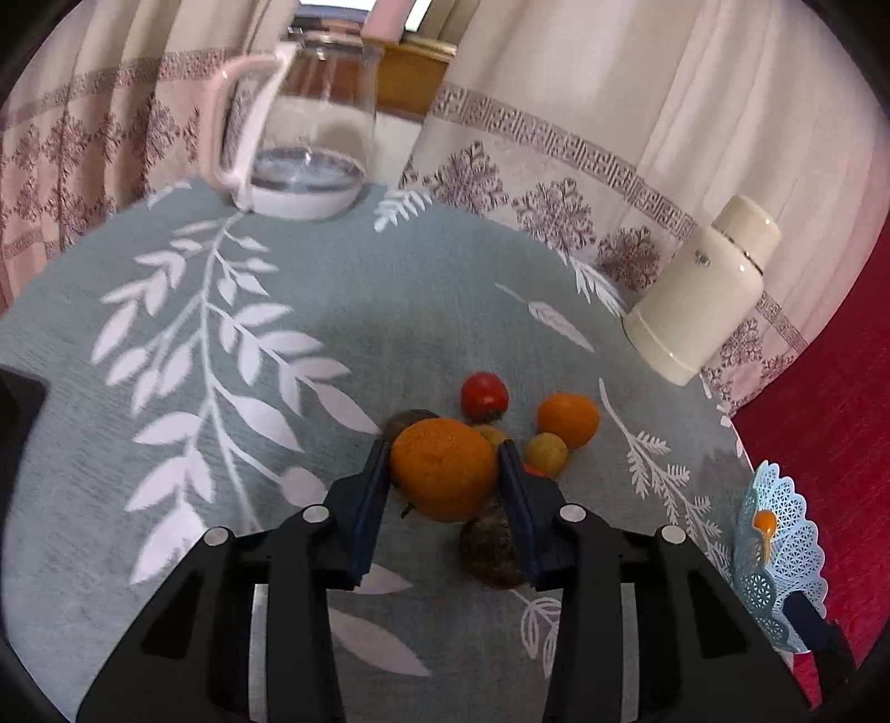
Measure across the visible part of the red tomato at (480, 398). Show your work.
Physical size ≈ 2.9 cm
Opposite edges: (460, 398), (509, 398)
Size in the image = 509 - 460 = 49 px
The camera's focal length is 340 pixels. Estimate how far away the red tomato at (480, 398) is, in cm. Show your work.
Depth = focal length × physical size / size in the image = 340 × 2.9 / 49 = 20.1 cm
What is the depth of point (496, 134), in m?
0.413
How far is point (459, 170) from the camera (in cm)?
44.3
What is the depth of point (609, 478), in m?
0.204
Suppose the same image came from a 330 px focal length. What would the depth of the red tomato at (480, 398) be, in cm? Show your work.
Depth = focal length × physical size / size in the image = 330 × 2.9 / 49 = 19.5 cm
